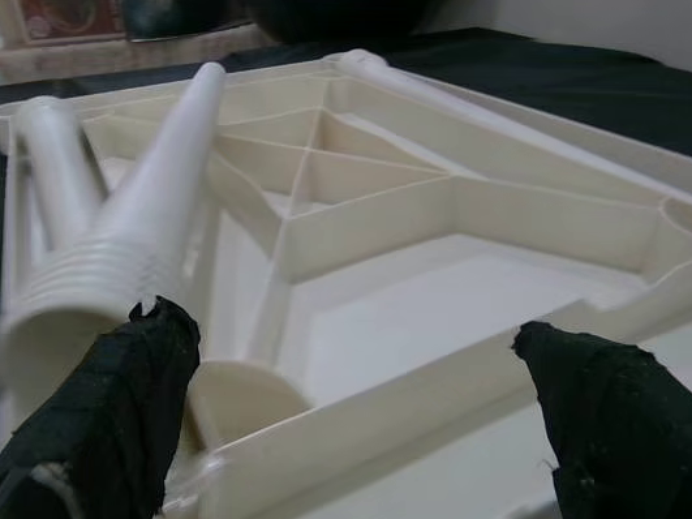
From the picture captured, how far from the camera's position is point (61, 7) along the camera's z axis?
93.0cm

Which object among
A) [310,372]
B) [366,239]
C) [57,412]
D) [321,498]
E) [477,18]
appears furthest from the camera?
[477,18]

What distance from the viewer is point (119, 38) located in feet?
3.178

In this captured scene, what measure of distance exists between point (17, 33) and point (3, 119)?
0.600m

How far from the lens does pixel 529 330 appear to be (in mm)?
103

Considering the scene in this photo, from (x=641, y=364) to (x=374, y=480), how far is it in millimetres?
86

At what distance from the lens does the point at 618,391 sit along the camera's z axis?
75 mm

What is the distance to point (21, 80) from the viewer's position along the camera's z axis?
91.7cm

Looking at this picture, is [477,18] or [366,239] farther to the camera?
[477,18]

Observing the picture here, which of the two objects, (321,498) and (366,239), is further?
(366,239)

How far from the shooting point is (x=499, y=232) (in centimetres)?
26.9

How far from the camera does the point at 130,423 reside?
0.071 meters

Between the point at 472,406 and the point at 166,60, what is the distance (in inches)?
39.06

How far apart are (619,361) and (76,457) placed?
7.3 cm

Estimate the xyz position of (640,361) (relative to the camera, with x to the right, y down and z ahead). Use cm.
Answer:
(4.3, 1.5, 7.8)

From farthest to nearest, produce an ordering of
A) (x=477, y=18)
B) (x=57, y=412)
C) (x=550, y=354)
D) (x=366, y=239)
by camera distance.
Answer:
(x=477, y=18) > (x=366, y=239) > (x=550, y=354) > (x=57, y=412)

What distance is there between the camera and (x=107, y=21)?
955 mm

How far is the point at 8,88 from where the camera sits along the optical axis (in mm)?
695

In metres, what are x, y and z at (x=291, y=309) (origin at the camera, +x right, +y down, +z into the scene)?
(-0.023, 0.022, 0.227)

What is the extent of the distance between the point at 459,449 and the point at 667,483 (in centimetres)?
8.9

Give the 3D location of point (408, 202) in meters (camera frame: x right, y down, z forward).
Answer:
(0.031, -0.028, 0.269)

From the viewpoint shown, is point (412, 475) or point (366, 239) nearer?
point (412, 475)
